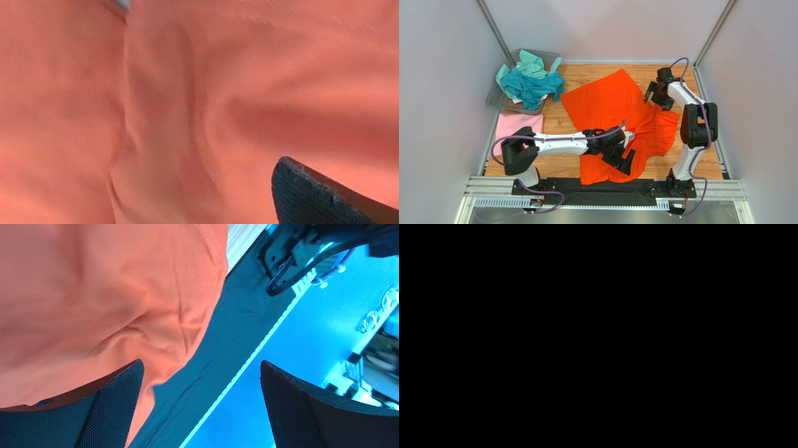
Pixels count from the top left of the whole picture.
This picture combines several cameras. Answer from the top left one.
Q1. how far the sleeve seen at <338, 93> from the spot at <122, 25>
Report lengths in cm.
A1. The distance is about 8.2 centimeters.

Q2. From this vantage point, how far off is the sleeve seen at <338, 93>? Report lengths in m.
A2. Its depth is about 0.191 meters.

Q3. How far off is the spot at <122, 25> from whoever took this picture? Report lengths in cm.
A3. The spot at <122, 25> sits about 17.7 centimeters away.

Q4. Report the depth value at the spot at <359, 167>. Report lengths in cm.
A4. 20.7 centimeters or so.

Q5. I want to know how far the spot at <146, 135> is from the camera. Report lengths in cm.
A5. Roughly 20.0 centimeters from the viewpoint.

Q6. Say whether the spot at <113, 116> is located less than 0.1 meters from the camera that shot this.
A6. no

